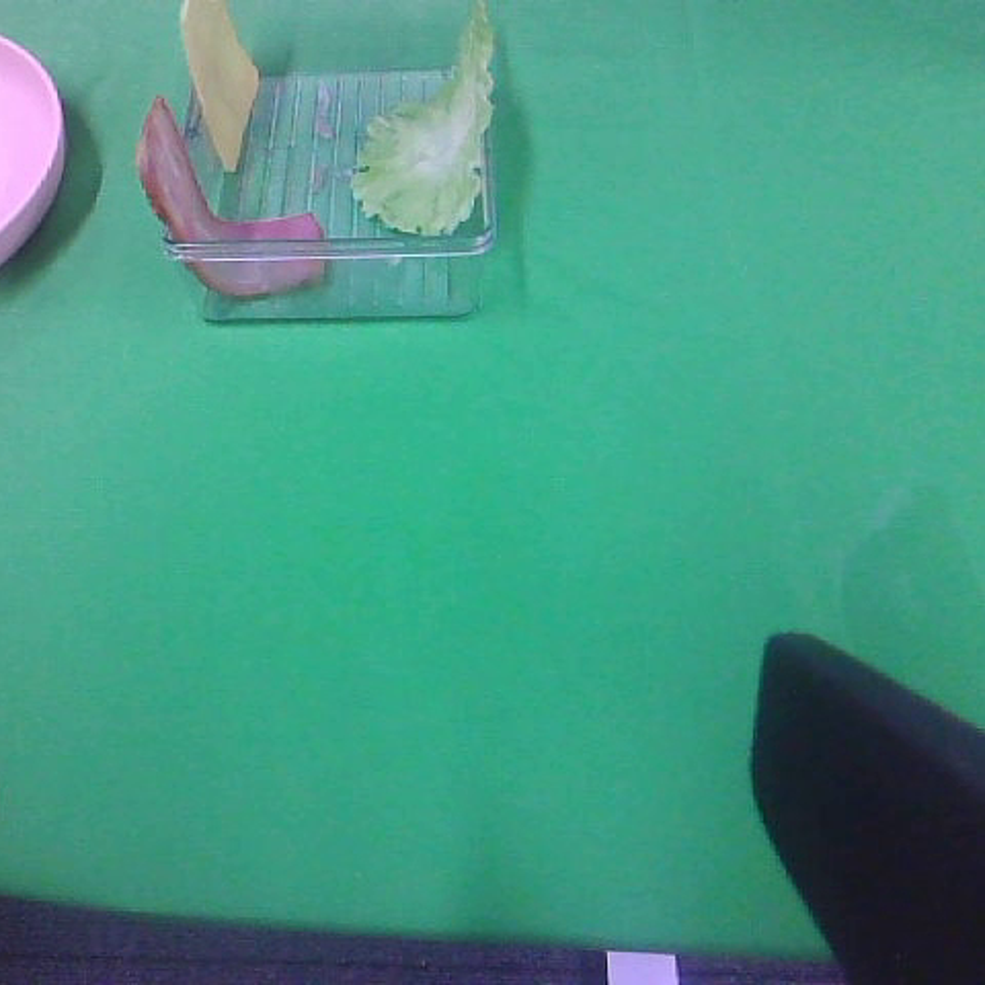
### To put a marker next to the cheese at (222, 70) on the side nearest the lettuce at (419, 159), should it go on the right or left of the cheese at (222, 70) in the photo? Format: JSON
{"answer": "right"}

### After rotating the image a quarter turn to the right, would the cheese at (222, 70) sit below or above the lettuce at (419, 159)? Format: JSON
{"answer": "above"}

